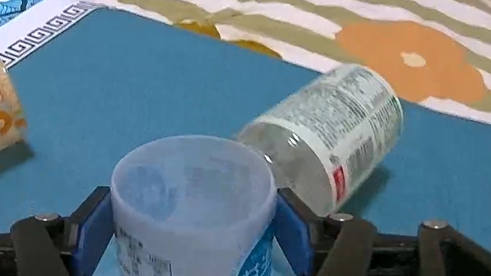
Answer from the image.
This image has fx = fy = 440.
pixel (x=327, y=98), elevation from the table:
6 centimeters
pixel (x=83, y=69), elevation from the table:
0 centimeters
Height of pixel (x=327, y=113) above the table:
6 centimeters
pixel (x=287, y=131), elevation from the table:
6 centimeters
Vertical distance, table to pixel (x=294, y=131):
6 centimeters
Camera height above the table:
19 centimeters
